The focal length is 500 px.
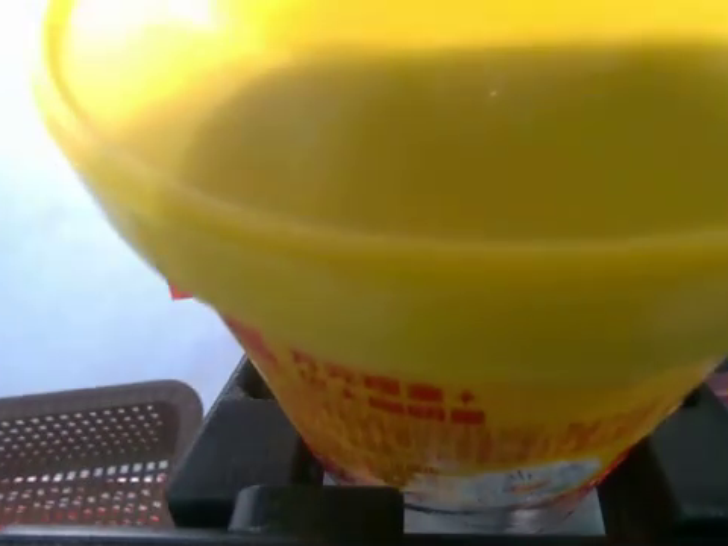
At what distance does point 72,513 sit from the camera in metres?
0.42

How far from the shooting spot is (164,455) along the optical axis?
42.9 centimetres

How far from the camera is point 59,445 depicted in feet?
1.38

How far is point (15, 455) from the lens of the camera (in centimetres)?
42.0

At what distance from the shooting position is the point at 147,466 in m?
0.43

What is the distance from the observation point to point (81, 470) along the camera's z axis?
1.422ft

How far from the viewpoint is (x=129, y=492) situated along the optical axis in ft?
1.39
